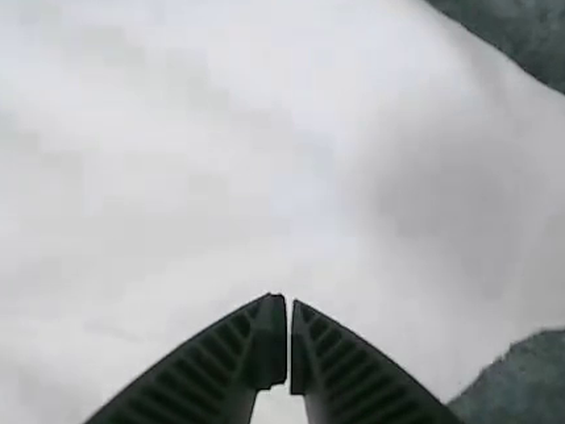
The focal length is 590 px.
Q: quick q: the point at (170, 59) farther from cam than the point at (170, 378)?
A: Yes
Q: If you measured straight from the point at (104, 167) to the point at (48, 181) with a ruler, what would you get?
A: Approx. 0.6 in
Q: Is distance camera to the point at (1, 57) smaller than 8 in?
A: Yes
